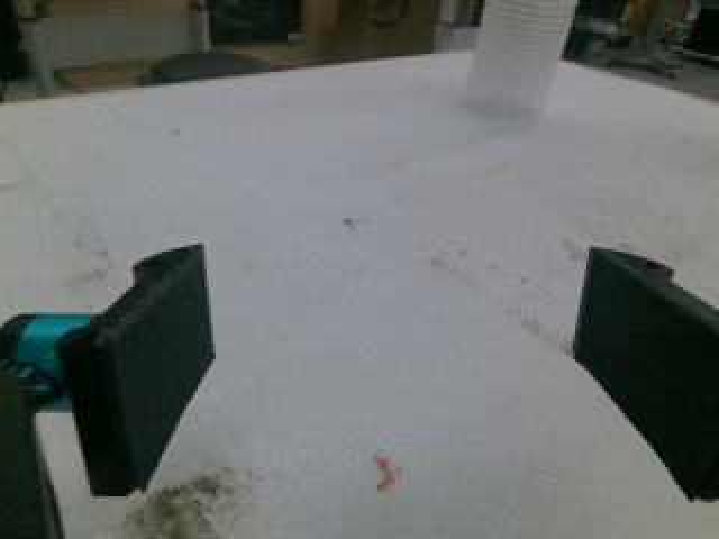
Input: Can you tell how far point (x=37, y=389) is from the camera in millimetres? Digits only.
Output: 69
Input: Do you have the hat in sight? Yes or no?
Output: No.
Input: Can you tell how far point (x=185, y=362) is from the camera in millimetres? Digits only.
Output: 91
